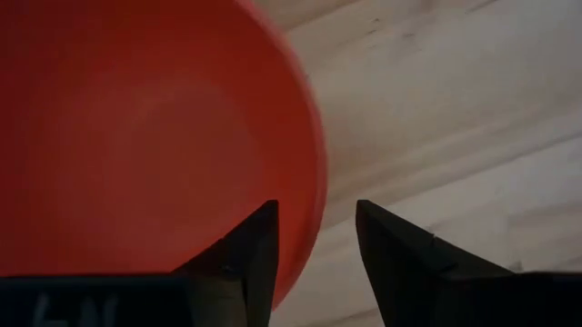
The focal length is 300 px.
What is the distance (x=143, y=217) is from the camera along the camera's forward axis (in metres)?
0.178

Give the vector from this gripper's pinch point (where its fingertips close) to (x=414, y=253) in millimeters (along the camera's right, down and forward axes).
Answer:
(18, 1, -42)

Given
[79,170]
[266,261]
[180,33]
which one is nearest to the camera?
[266,261]

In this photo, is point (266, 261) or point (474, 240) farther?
point (474, 240)

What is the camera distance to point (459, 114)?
6.70 inches

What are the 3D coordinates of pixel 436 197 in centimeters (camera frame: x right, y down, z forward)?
(8.6, 1.9, 17.5)

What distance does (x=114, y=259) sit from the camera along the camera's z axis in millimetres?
164

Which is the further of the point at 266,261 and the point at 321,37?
the point at 321,37

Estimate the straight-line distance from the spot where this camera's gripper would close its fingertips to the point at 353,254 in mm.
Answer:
84

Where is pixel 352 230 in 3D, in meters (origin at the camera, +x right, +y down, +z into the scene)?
(0.036, 0.039, 0.179)

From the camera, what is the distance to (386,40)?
0.168m

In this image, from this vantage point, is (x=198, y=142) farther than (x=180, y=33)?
Yes

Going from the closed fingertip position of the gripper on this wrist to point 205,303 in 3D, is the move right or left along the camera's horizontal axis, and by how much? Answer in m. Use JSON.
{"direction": "left", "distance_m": 0.022}

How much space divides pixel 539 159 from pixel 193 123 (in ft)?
0.670

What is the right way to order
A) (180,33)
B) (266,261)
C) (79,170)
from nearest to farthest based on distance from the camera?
(266,261) → (180,33) → (79,170)

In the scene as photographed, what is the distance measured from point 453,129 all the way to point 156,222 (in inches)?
7.30

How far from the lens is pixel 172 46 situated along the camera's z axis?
6.18 inches

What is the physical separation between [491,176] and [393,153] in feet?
0.196

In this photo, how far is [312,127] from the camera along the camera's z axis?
13.4 centimetres

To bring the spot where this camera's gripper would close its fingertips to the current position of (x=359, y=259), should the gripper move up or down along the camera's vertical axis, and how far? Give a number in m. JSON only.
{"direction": "down", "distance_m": 0.038}

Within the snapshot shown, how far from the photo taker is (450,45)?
167 mm

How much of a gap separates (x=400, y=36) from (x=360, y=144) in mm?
66

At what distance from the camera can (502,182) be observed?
0.566ft

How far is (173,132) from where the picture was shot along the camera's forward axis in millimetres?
175

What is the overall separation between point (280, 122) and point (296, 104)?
0.65 inches

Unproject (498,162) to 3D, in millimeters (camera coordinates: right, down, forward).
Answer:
(121, -2, 172)

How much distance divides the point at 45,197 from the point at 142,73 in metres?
0.087
